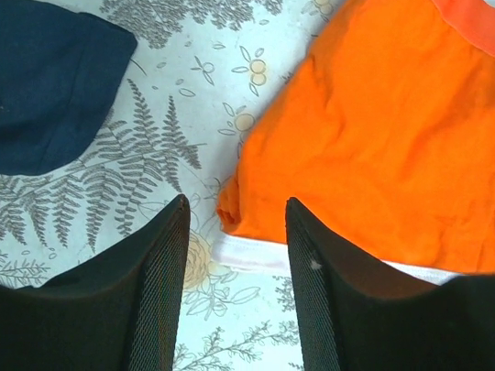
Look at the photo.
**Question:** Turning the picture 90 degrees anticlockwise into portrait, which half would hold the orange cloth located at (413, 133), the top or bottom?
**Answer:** top

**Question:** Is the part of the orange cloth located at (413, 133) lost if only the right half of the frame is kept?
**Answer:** no

